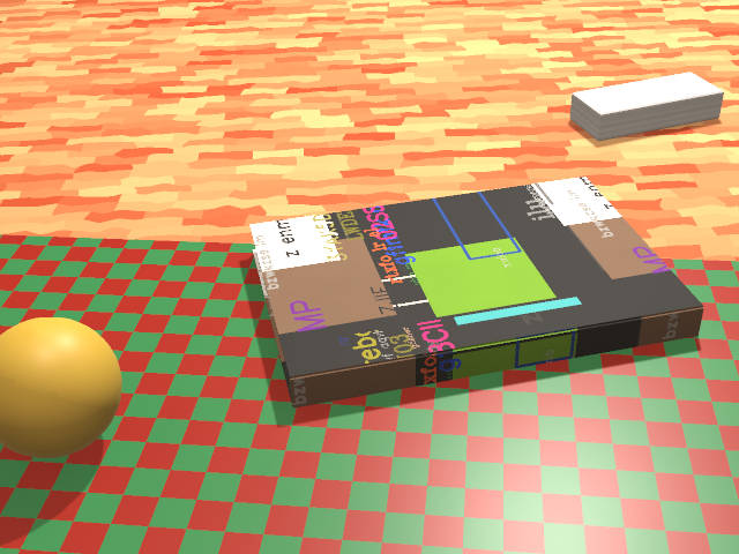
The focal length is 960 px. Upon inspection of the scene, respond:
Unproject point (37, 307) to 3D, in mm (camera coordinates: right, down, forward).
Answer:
(-168, 15, 485)

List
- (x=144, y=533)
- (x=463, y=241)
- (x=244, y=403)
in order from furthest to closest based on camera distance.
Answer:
(x=463, y=241)
(x=244, y=403)
(x=144, y=533)

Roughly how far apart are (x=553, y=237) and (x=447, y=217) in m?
0.06

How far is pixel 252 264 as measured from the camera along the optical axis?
1.679ft

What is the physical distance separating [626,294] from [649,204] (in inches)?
4.79

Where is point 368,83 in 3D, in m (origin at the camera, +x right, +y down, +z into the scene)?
(0.000, -0.144, 0.713)

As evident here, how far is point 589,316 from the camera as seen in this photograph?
43.7 centimetres

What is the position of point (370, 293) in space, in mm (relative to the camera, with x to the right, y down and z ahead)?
(0, 8, 457)

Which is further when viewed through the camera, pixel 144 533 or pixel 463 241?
pixel 463 241

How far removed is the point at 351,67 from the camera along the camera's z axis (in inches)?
29.14

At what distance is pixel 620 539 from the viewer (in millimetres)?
352

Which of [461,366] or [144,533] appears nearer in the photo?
[144,533]

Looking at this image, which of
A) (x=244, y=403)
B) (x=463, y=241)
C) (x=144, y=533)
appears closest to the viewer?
(x=144, y=533)

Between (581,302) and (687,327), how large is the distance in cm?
5.0

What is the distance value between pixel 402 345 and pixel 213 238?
16.1 cm

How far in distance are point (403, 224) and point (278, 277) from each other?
7.9 cm

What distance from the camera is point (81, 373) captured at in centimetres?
36.9

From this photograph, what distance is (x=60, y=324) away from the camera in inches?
14.92

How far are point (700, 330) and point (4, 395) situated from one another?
1.012 feet

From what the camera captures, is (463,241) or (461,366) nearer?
(461,366)

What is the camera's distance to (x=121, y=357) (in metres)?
0.45

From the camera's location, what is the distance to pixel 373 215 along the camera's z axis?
51.8cm

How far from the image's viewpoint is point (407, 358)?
1.368ft
